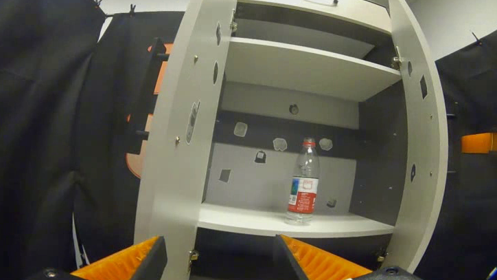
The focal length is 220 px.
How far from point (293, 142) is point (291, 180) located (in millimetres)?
138

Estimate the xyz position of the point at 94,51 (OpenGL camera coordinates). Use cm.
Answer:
(-80.0, 52.9, -85.9)

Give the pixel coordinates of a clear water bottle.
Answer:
(304, 181)

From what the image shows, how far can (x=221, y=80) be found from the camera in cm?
42.0

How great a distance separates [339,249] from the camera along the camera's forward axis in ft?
1.978

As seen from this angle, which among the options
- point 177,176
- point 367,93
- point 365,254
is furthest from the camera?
point 367,93

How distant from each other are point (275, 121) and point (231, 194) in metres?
0.306

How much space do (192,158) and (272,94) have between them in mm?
523

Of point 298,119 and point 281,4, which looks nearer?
point 281,4

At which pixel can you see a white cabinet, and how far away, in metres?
[312,71], 0.577 metres

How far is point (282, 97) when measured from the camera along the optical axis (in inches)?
28.78

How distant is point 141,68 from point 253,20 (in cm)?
62.1

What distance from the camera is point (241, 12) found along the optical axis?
0.542 metres

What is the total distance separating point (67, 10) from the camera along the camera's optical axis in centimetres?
54.4

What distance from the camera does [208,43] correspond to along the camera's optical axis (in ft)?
0.844

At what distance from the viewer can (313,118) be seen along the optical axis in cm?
72.9

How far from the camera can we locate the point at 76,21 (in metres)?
0.631

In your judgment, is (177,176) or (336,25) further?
(336,25)

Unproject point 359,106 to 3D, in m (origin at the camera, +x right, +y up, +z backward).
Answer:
(0.418, 0.136, -0.738)
